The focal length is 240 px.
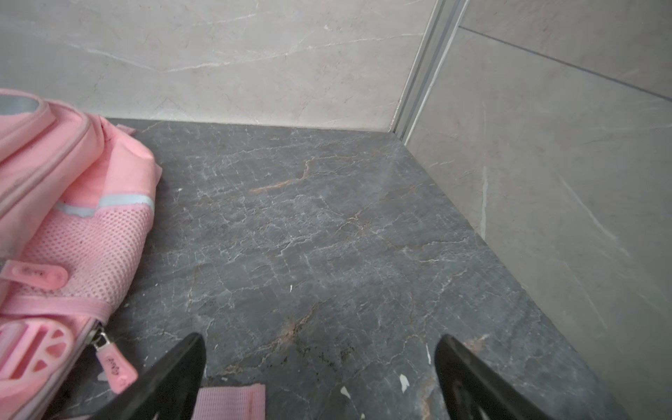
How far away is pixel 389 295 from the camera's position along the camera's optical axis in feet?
0.762

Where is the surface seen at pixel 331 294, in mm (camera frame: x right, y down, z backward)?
(6, 73, -221)

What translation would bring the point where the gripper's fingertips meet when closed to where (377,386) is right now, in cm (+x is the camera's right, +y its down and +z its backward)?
(3.9, 7.3, -8.2)

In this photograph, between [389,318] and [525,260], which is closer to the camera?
[389,318]

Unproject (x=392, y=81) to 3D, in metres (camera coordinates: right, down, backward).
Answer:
(0.128, -0.229, -0.446)

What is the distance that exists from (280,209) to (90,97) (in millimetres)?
354

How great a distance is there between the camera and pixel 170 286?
0.651 feet

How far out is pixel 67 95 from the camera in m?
0.352

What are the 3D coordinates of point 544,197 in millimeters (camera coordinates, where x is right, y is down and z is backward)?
(279, -16, -299)

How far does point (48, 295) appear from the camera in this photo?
0.146m

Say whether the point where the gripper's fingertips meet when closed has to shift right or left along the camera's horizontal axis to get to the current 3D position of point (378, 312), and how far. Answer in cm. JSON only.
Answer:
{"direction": "right", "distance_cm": 4.8}

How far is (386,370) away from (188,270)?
7.30 inches

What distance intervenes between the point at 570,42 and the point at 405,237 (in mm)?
285

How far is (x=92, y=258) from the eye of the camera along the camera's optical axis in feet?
0.548

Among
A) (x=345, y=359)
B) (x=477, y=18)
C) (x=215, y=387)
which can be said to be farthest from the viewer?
(x=477, y=18)

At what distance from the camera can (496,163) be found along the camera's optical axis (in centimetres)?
35.0

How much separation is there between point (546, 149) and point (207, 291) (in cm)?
41.5

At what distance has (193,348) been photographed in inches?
3.66

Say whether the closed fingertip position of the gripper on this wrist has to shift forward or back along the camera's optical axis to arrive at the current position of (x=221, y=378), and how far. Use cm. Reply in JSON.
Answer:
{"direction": "forward", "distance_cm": 6.7}

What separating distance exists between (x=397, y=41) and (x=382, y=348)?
1.437ft

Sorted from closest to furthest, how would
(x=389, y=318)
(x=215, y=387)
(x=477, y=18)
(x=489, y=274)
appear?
(x=215, y=387) → (x=389, y=318) → (x=489, y=274) → (x=477, y=18)

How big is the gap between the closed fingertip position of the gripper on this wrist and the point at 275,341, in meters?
0.108

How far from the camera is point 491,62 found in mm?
355

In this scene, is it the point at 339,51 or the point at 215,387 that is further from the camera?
the point at 339,51

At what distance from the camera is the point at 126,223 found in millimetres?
186

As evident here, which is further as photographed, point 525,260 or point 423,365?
point 525,260

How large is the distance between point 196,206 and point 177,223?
2.7 centimetres
